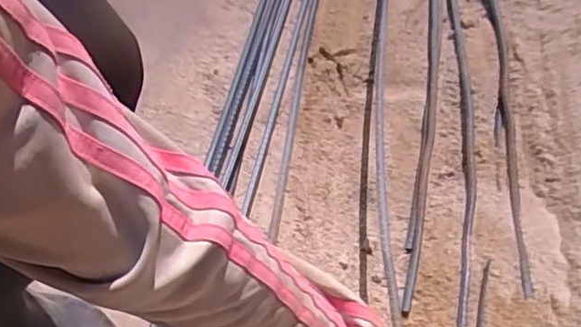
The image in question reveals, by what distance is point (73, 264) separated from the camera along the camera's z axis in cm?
29.8

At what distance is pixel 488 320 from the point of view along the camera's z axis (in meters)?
0.746

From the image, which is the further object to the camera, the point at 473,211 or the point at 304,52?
the point at 304,52

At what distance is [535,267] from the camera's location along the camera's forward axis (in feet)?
2.519

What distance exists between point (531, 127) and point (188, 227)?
709 millimetres

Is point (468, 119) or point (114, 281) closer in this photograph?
point (114, 281)

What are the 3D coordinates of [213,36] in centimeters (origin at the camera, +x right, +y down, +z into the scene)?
(-12.9, -21.1, 101.8)

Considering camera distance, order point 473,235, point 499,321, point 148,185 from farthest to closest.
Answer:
1. point 473,235
2. point 499,321
3. point 148,185

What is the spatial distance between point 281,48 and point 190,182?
0.674 metres

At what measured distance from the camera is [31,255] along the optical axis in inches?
11.47

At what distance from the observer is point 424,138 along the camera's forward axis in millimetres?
963

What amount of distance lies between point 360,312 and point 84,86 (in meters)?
0.297

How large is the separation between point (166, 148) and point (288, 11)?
0.757 m

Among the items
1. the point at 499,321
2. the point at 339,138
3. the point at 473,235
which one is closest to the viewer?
the point at 499,321

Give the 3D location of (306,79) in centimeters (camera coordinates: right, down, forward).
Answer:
(2.5, -13.2, 97.3)

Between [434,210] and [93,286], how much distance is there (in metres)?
0.648

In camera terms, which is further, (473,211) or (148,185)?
(473,211)

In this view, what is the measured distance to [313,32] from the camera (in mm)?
1037

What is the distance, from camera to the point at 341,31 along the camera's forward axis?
1.050 meters

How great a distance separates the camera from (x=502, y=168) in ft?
2.949

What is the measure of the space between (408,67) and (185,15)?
15.66 inches

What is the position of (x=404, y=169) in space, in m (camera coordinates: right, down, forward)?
(0.174, 0.010, 0.940)

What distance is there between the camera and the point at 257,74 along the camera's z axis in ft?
3.191
